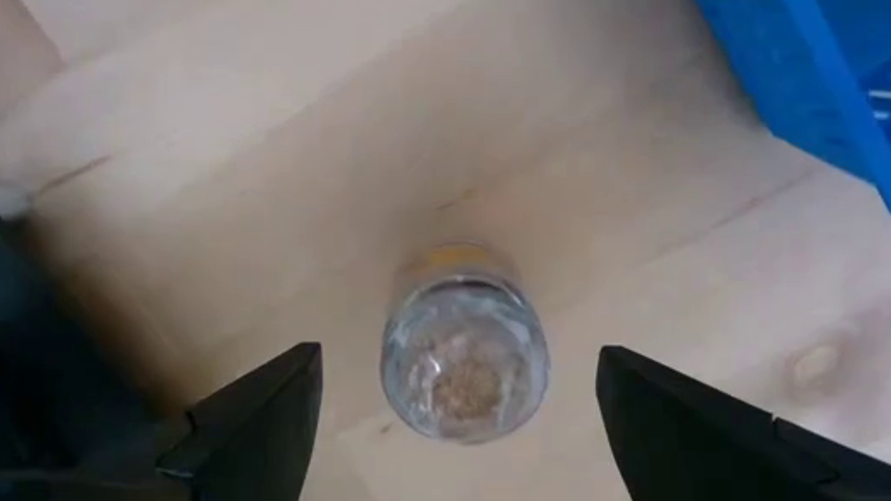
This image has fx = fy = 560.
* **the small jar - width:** 3.7 centimeters
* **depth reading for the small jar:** 12.0 centimeters
